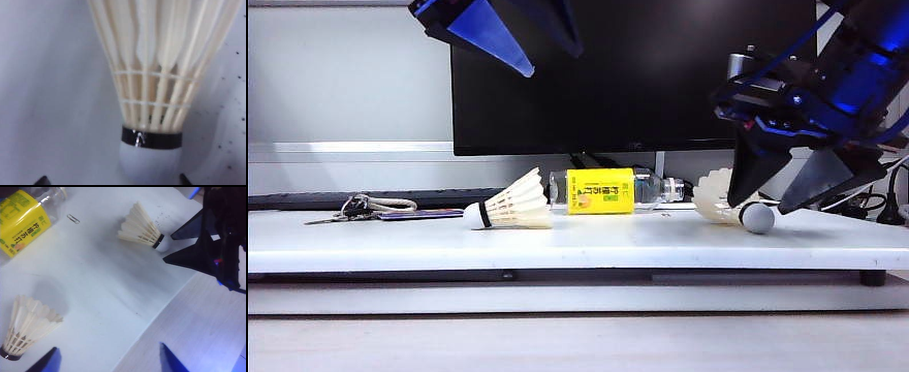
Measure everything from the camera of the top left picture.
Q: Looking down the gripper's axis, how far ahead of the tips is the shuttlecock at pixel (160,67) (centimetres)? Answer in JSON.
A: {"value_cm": 2.4}
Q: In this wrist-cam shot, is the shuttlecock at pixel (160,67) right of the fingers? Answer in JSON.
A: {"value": true}
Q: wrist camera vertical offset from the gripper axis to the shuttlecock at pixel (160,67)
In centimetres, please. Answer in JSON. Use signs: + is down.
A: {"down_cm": -3.3}
